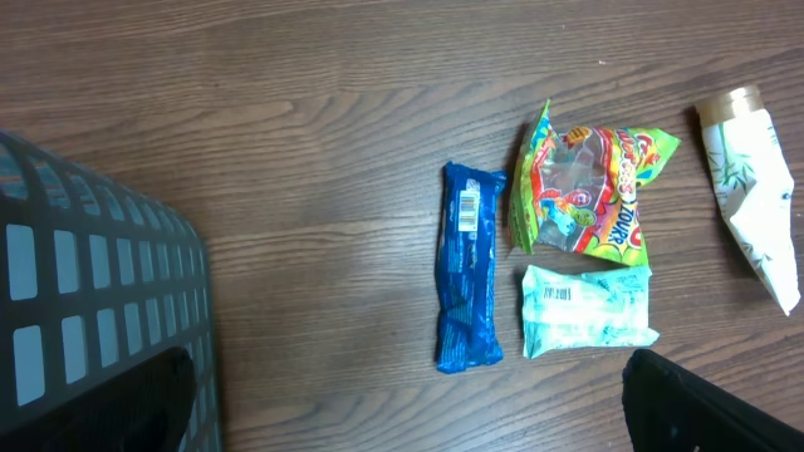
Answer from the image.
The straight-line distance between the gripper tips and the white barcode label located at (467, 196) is 28cm.
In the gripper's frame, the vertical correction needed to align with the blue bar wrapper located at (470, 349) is 18cm down.
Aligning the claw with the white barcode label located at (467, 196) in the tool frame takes 6cm right and 6cm down.
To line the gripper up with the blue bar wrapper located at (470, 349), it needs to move 6cm right.
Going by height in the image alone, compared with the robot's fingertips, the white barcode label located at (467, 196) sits higher.
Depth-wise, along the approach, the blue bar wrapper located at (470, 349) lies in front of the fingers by 20cm.
